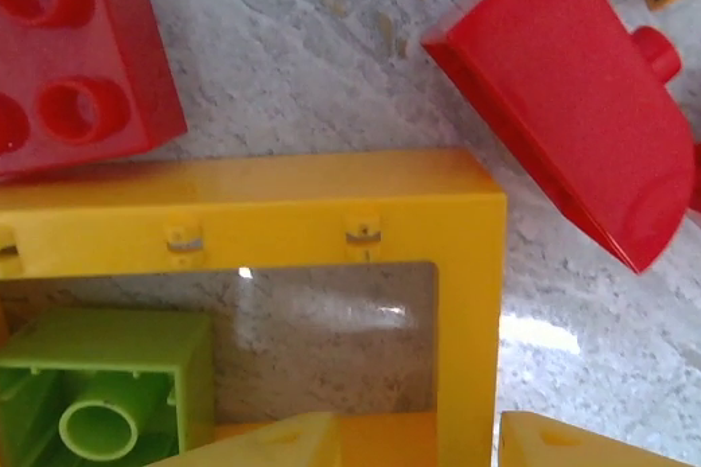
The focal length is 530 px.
> In a left-right flipped copy of this picture, which side would the red square brick at <62, 46> be on relative to the red sloped brick at <567, 147>, right or left?
Right
> Which direction should the small green cube at <96, 403> be nudged, left or right, to bring it sideways toward the red sloped brick at <567, 147> in the picture?
Right
> Could the gripper sweep through the whole left half of the photo and hit the red square brick at <62, 46>?
Yes
> If the small green cube at <96, 403> were shoved to the right across the picture, would it head toward the edge or the middle?
The middle
